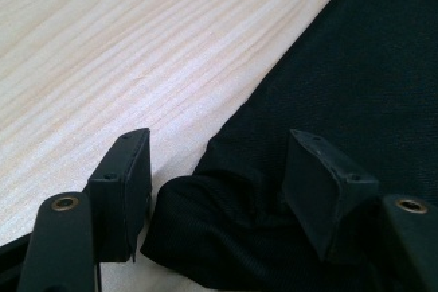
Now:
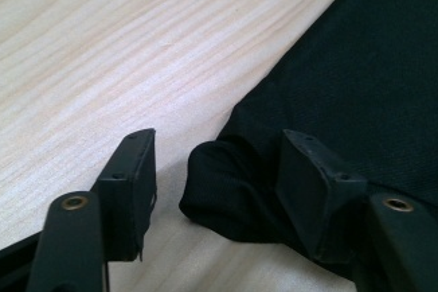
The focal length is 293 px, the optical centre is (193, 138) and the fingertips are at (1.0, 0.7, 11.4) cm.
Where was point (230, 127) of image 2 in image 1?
[207, 161]
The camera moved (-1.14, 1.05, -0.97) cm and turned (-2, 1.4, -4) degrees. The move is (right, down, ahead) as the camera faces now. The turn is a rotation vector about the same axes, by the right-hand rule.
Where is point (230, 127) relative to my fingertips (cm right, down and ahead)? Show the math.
In image 1: (207, 161)
Lens distortion: small
With the camera's turn undone = (207, 161) rotated by (2, -1.4, 4) degrees = (199, 151)
Shift in x = 199 - 230 = -31 px
Pixels from centre = 199 - 193 = 6 px
Depth = (focal length × move right - pixels from centre × move ahead) / shift = (293 × (-1.14) - 6 × (-0.97)) / (-31) = (-334.02 - (-5.82)) / (-31) = -328.2 / (-31) = 10.6 cm
Right of the camera = (x - centre x) × depth / focal length = (230 - 193) × 10.6 / 293 = 1.3 cm
Down from the camera = (y - centre y) × depth / focal length = (127 - 138) × 10.6 / 293 = -0.4 cm
Offset = (right, down, depth) - fingertips = (1.3, -0.4, 10.6) - (1.0, 0.7, 11.4) = (0.3, -1.1, -0.8) cm
Between the fingers? maybe
